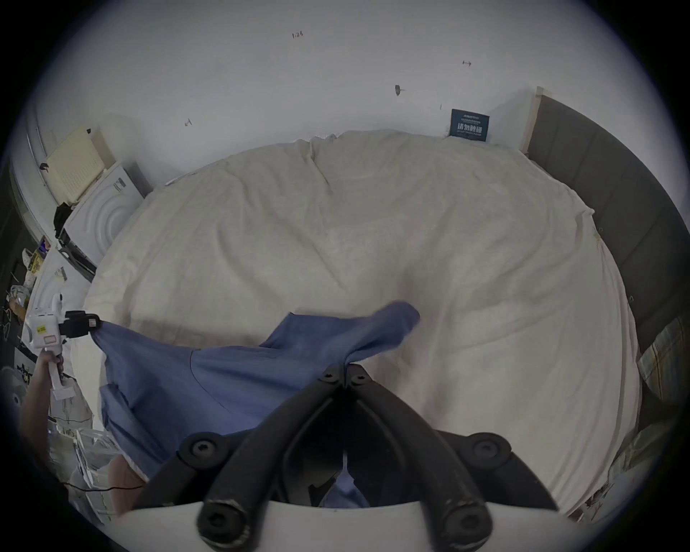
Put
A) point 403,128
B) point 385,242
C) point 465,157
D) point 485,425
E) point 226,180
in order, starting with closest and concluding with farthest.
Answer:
1. point 485,425
2. point 385,242
3. point 465,157
4. point 226,180
5. point 403,128

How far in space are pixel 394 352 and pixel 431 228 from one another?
221 millimetres

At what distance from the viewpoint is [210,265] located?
35.4cm

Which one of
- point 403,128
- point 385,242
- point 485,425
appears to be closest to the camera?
point 485,425

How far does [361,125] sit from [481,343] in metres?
0.845

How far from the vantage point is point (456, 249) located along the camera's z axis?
29.7 cm

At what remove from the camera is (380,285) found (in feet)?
0.911

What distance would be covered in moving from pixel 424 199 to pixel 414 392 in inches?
13.67

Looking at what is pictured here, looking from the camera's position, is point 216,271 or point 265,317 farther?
point 216,271

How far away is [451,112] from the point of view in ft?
1.848

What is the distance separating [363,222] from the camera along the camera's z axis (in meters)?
0.353

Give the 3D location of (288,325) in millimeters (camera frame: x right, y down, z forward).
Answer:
(-71, 63, 249)

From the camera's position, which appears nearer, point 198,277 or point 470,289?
point 470,289

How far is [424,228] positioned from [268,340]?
30.1cm

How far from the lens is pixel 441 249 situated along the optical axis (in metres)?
0.300

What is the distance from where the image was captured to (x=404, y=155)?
0.499m

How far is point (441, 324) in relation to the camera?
0.239 meters

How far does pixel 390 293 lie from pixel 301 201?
28.1 centimetres

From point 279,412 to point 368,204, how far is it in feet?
1.241

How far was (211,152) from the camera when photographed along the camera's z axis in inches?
30.48

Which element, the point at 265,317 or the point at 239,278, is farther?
the point at 239,278

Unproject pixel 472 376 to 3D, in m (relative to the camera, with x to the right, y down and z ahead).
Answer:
(0.157, 0.123, 0.201)

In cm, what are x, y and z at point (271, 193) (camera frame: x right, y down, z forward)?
(-18.3, -20.6, 45.9)
